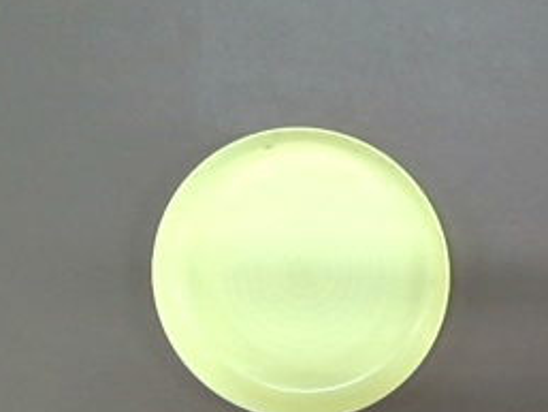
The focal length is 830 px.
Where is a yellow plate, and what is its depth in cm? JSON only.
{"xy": [297, 246], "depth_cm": 52.5}
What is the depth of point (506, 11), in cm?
50.5
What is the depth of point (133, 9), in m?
0.505
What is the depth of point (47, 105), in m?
0.515
